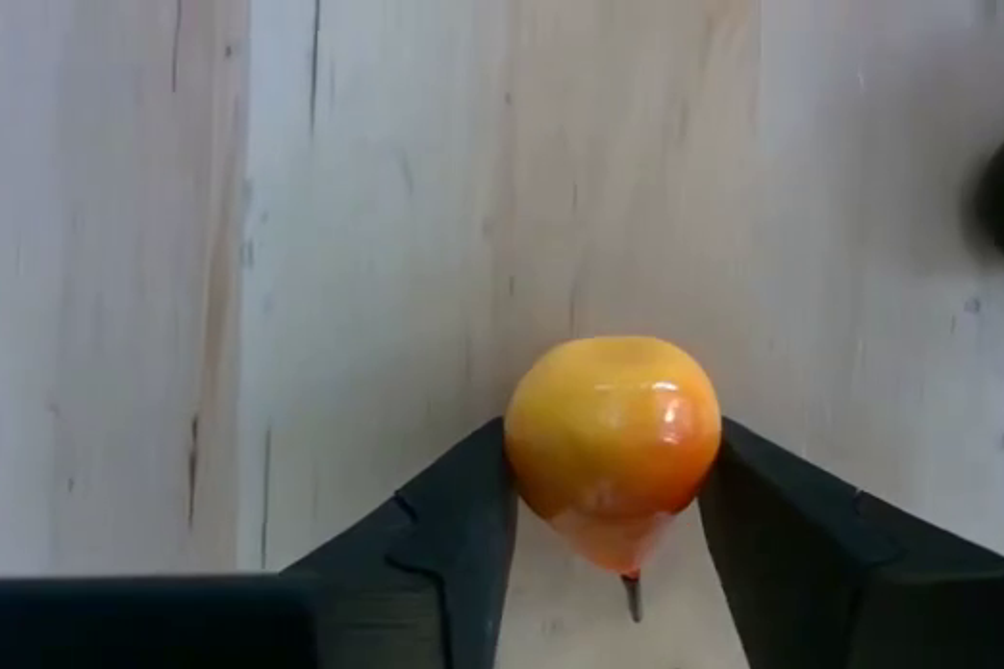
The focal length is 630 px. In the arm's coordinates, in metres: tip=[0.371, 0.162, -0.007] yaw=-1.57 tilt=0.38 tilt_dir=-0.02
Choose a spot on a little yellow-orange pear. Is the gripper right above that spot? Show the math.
Little yellow-orange pear: pixel (614, 448)
Going straight down, the gripper lands at: (617, 450)
Error right in the picture ≈ -0.003 m
Error up in the picture ≈ 0.004 m
Picture right, in the arm's axes = (cos(yaw), sin(yaw)) = (cos(-1.57), sin(-1.57)) = (0.001, -1.000)
Picture up, in the arm's axes = (-sin(yaw), cos(yaw)) = (1.000, 0.001)
Move = error right × picture right + error up × picture up = -0.003 × (0.001, -1.000) + 0.004 × (1.000, 0.001) = (0.004, 0.003) m
New position = tip + move = (0.371, 0.162) + (0.004, 0.003) = (0.375, 0.165) m
Distance to move = √(0.004² + 0.003²) = 0.005 m
Lined up (within 0.02 m)? 0.005 < 0.02, so yes
